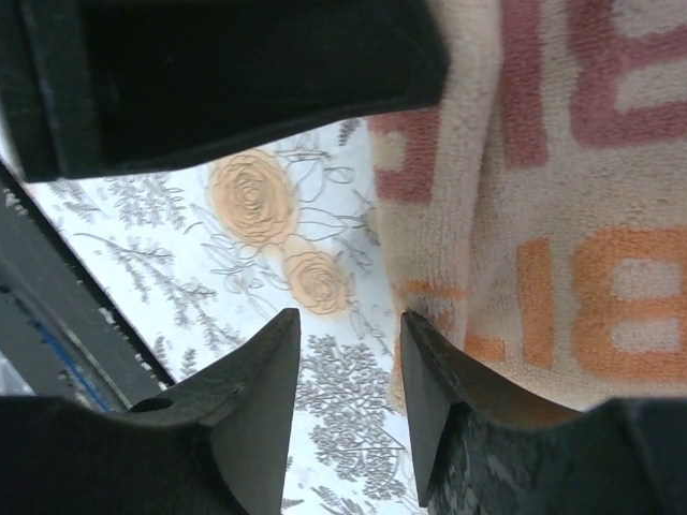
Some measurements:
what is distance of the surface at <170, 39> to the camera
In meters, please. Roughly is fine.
0.07 meters
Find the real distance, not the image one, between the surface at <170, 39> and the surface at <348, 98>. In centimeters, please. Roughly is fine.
4 centimeters
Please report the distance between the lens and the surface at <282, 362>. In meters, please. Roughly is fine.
0.11 meters
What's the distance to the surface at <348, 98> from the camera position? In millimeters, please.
94 millimeters
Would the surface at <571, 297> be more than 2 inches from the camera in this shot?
Yes
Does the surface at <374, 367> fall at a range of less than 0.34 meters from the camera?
Yes
